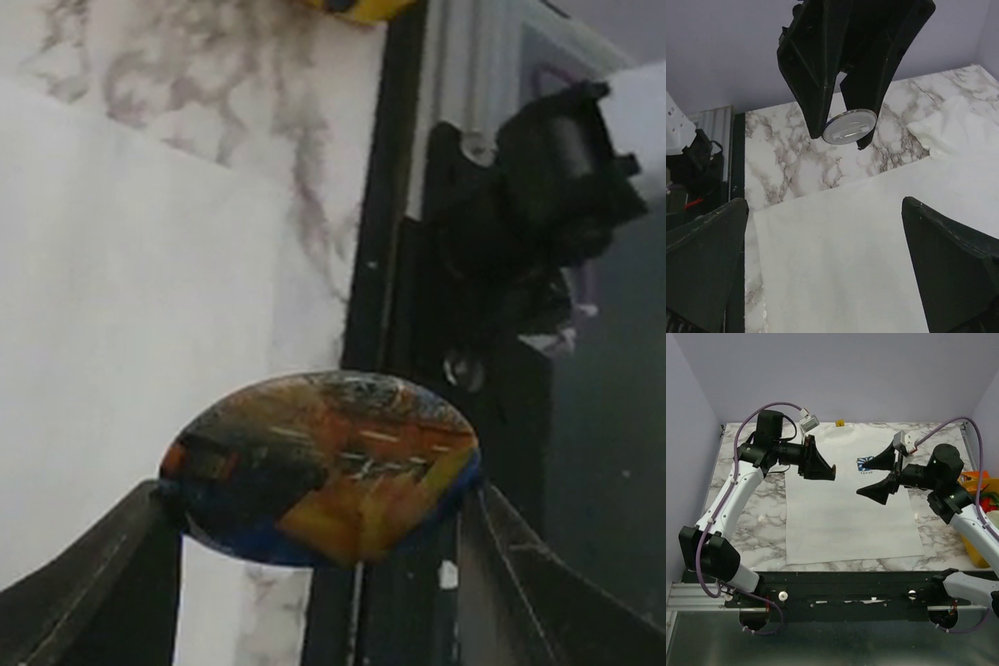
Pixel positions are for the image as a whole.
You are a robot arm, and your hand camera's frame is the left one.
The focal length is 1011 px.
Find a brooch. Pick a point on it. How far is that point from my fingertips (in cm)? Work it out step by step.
Where the fingertips would meet: at (318, 504), depth ~ 14.9 cm
Brooch: at (323, 469), depth ~ 13.2 cm
Forward = object depth - fingertip depth = 13.2 - 14.9 = -1.7 cm
Right of the fingertips ~ 0.1 cm
Down from the fingertips ~ -0.7 cm
Total distance = sqrt(forward**2 + right**2 + down**2) = sqrt((-1.7)**2 + 0.1**2 + (-0.7)**2) = 1.8 cm
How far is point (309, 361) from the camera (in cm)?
56.7
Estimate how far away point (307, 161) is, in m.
0.62
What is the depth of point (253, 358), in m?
0.54
